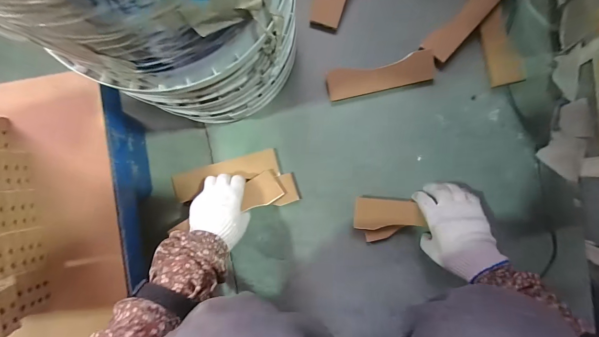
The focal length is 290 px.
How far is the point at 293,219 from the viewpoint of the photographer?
0.547 m

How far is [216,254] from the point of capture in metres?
0.402

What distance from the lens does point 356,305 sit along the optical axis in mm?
536

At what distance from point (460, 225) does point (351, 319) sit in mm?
251

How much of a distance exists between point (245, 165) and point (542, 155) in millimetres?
452

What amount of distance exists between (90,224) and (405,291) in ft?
1.706

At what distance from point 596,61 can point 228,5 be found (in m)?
0.397

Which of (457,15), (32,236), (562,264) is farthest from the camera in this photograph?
(457,15)

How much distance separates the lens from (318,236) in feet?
1.796

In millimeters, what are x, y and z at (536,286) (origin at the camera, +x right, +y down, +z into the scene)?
(304, 151, 377)

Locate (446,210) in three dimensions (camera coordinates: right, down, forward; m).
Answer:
(0.236, 0.067, 0.472)

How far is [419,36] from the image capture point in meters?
0.536

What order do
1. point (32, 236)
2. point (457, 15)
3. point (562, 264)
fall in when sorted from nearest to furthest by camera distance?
point (32, 236) < point (562, 264) < point (457, 15)

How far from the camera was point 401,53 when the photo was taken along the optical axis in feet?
1.762

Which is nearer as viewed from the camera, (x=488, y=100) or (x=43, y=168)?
(x=43, y=168)

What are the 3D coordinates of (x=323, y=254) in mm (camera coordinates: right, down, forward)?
(45, 160, 547)

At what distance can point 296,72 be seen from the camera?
0.541 metres

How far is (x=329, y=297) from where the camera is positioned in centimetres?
53.7

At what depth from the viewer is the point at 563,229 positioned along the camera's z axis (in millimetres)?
481

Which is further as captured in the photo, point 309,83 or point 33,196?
point 309,83

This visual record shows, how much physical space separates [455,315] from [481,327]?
0.021 meters

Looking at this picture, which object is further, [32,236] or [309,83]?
[309,83]

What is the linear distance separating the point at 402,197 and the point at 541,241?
25.5 centimetres
